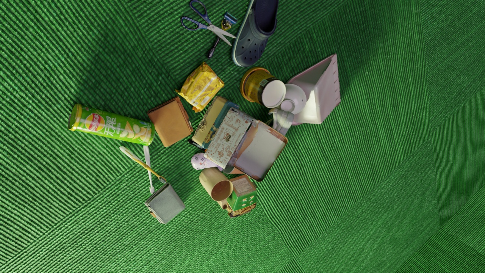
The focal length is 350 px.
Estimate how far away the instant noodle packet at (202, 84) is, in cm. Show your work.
Edge pixels: (186, 101), (215, 72)
Physical size across the view ~ 12.0 cm
Size in the image = sqrt((215 - 186)**2 + (101 - 72)**2) = 41 px
Distance from the camera = focal length * physical size / size in the image = 350 * 12.0 / 41 = 102.4 cm
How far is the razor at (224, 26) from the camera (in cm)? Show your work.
Edge pixels: (234, 17), (206, 56)
Physical size across the view ~ 14.2 cm
Size in the image = sqrt((234 - 206)**2 + (56 - 17)**2) = 48 px
Distance from the camera = focal length * physical size / size in the image = 350 * 14.2 / 48 = 103.5 cm
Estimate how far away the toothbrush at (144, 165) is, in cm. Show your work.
Edge pixels: (120, 146), (165, 183)
Physical size across the view ~ 17.9 cm
Size in the image = sqrt((165 - 120)**2 + (183 - 146)**2) = 58 px
Distance from the camera = focal length * physical size / size in the image = 350 * 17.9 / 58 = 108.0 cm
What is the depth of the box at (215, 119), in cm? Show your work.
Edge pixels: (229, 100), (194, 144)
Physical size across the view ~ 17.7 cm
Size in the image = sqrt((229 - 194)**2 + (144 - 100)**2) = 56 px
Distance from the camera = focal length * physical size / size in the image = 350 * 17.7 / 56 = 110.6 cm
